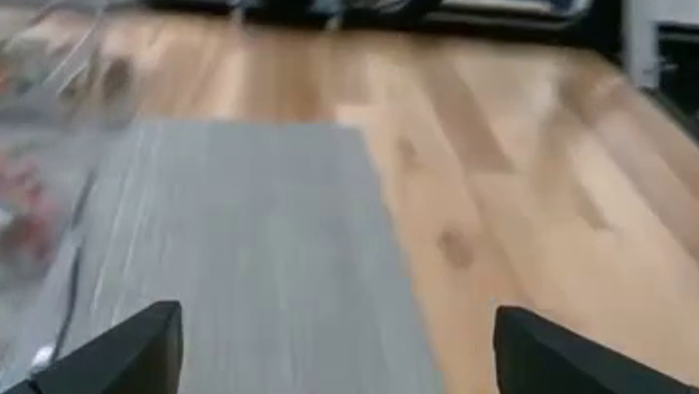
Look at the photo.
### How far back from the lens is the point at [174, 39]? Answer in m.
around 0.618 m

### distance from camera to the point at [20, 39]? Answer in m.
around 0.574 m

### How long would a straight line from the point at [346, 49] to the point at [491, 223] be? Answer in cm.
around 30.5 cm

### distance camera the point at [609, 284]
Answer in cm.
around 38.2 cm

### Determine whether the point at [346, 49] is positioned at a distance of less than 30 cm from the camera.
no

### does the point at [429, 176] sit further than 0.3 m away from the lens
yes

